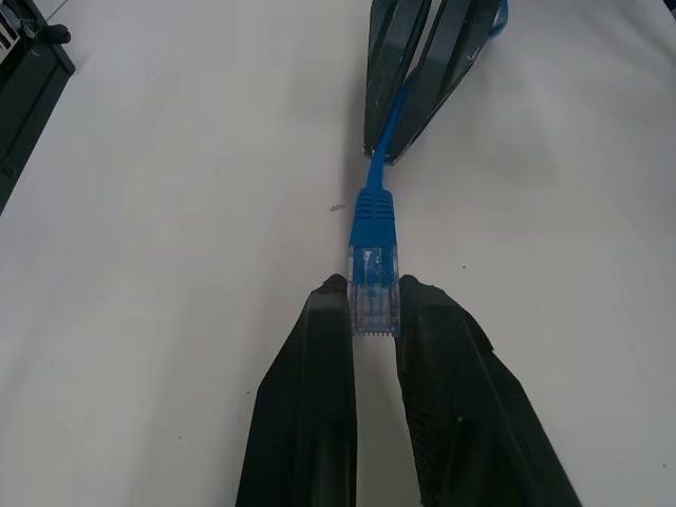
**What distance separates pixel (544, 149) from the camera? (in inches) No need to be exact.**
7

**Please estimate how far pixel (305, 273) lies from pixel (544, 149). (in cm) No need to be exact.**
12

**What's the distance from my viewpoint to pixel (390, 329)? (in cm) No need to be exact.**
9

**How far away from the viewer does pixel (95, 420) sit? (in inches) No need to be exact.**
5

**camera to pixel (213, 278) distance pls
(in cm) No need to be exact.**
15

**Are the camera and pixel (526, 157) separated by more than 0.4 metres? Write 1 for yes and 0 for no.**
0

